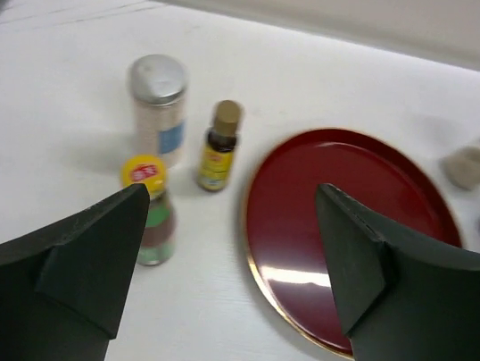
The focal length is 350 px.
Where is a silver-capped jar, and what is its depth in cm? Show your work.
Position in the image: (157, 77)
Edge pixels: (135, 110), (183, 110)
Size in pixels = 183 − 135 = 48 px
Real size ≈ 5.0 cm
Depth = focal length × real size ÷ size in pixels = 350 × 5.0 ÷ 48 = 36.5 cm
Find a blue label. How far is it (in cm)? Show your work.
Position in the image: (169, 138)
Edge pixels: (158, 144), (183, 134)
Size in pixels = √((183 − 158)² + (144 − 134)²) = 27 px
Real size ≈ 3.2 cm
Depth = focal length × real size ÷ size in pixels = 350 × 3.2 ÷ 27 = 41.5 cm
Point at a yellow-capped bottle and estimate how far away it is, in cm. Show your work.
Position in the image: (221, 143)
Edge pixels: (205, 142), (235, 148)
Size in pixels = √((235 − 205)² + (148 − 142)²) = 31 px
Real size ≈ 3.2 cm
Depth = focal length × real size ÷ size in pixels = 350 × 3.2 ÷ 31 = 36.1 cm
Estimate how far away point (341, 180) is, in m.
0.50
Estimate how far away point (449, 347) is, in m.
0.06
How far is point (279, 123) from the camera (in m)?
0.53
